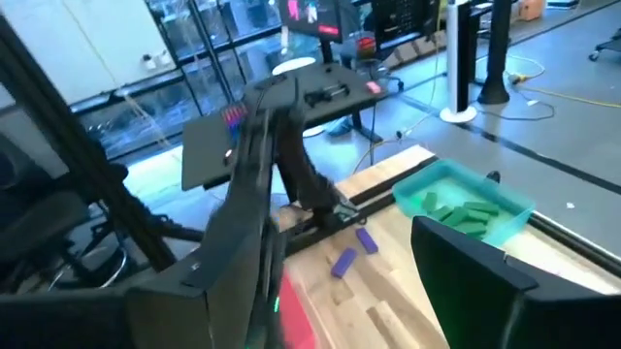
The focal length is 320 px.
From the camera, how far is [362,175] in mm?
962

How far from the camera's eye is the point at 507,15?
2447 mm

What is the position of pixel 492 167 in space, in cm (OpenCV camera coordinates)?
(121.1, -4.7, 214.2)

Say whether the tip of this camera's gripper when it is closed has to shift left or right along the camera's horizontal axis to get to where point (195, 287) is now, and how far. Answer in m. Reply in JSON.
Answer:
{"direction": "left", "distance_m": 0.033}

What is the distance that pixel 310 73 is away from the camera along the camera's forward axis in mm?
1440

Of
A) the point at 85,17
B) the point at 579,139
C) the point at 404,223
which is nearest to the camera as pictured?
the point at 404,223

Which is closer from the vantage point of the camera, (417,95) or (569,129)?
(569,129)

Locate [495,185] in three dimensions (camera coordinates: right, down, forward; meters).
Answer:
(0.415, 0.027, 0.723)

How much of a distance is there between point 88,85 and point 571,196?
11.930 ft

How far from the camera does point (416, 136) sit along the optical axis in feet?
8.763

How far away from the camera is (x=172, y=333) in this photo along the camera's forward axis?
0.154 feet

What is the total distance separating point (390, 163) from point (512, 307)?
94.0 cm

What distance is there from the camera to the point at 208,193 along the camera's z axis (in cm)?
270.4

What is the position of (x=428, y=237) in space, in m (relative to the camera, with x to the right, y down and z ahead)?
(0.033, 0.019, 0.093)

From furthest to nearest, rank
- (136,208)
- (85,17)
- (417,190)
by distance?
(85,17) > (417,190) > (136,208)

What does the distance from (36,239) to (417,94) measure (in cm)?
326.9

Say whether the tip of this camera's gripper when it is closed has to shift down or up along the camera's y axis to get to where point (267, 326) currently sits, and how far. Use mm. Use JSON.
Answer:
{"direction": "down", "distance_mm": 119}

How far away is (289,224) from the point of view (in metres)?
0.852

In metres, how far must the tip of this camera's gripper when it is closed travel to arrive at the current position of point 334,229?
0.692

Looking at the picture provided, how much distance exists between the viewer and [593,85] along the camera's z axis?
2.645m

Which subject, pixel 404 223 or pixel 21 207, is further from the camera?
pixel 21 207

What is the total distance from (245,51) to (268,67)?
0.979ft

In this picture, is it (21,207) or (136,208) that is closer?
(136,208)

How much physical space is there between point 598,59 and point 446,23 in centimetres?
184.2

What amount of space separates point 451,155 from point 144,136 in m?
2.947

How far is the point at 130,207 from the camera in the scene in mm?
560

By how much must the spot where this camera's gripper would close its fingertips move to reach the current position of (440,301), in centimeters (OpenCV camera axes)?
(2.5, 1.8, -2.1)
